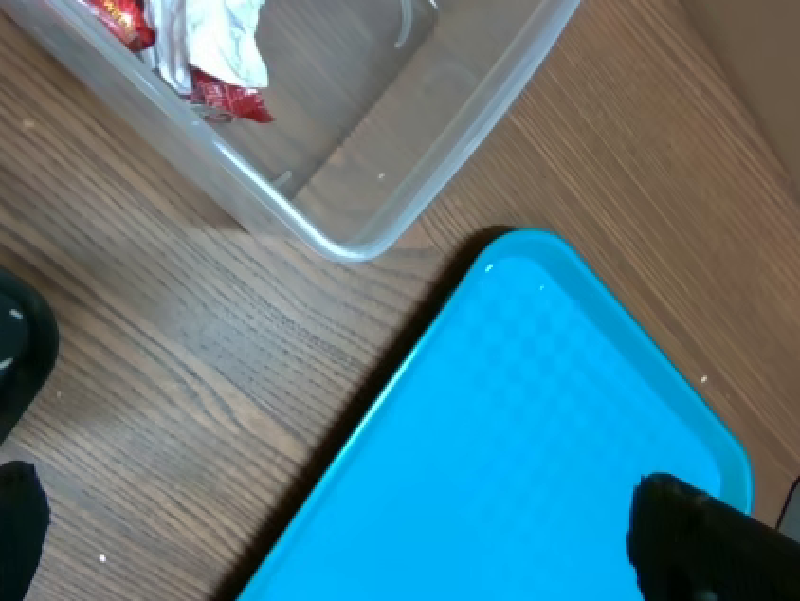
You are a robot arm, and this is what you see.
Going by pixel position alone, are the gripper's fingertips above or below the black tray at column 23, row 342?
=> below
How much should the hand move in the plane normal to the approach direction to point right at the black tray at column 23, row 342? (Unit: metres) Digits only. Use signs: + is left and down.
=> (0.123, 0.056)
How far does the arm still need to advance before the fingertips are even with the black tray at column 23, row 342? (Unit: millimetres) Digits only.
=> 134
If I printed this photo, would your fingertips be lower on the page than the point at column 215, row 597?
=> no
